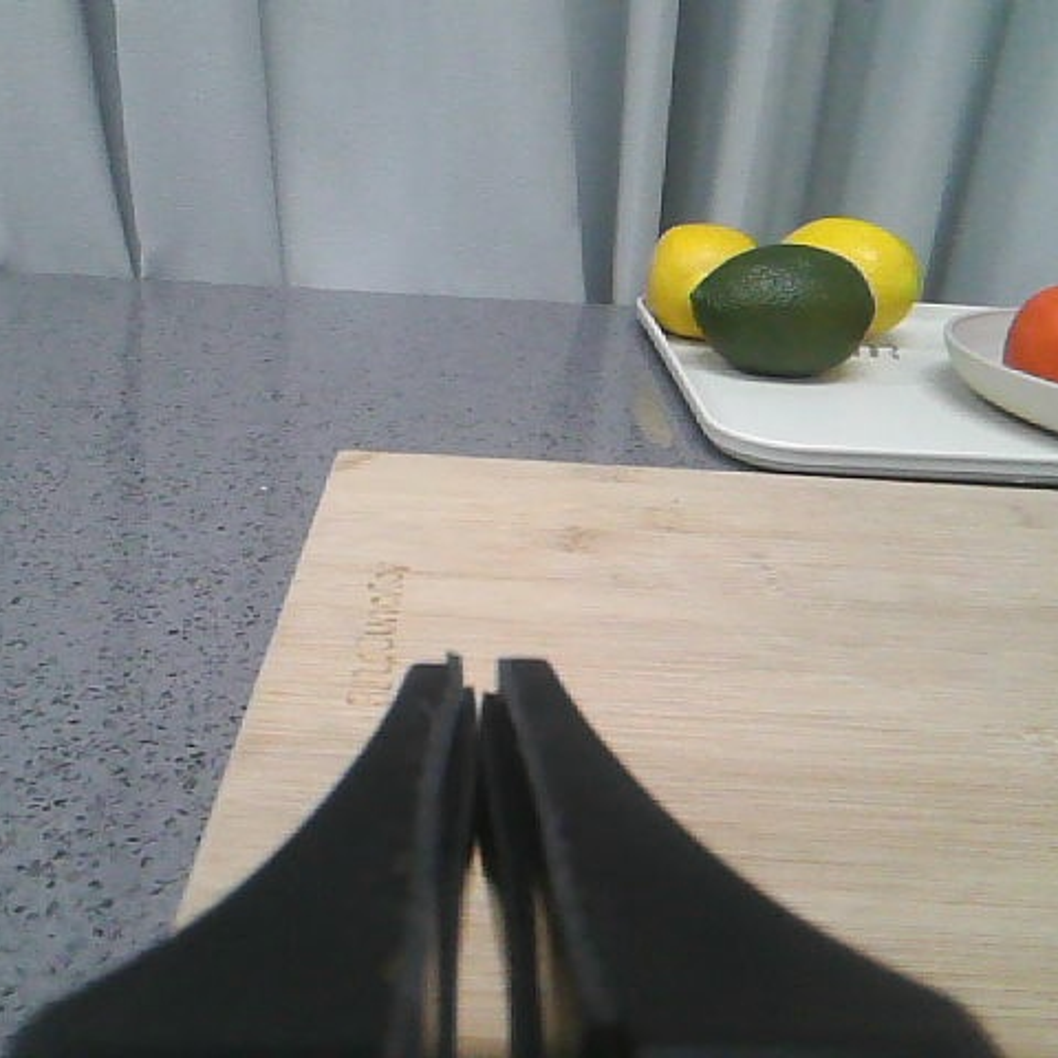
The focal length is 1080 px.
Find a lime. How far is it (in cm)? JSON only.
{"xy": [781, 309], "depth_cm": 51.7}
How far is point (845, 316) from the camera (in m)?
0.519
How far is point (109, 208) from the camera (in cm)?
66.0
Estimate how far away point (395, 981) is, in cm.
6.2
